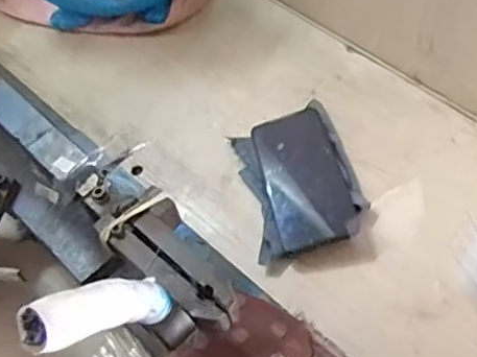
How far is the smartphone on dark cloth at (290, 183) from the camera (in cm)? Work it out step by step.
Opposite edges: (265, 121), (321, 246)
Actual size ≈ 14.0 cm
Apparent size = √((321 − 265)² + (246 − 121)²) = 137 px
Focal length ≈ 590 px
Depth = focal length × actual size ÷ apparent size = 590 × 14.0 ÷ 137 = 60.3 cm
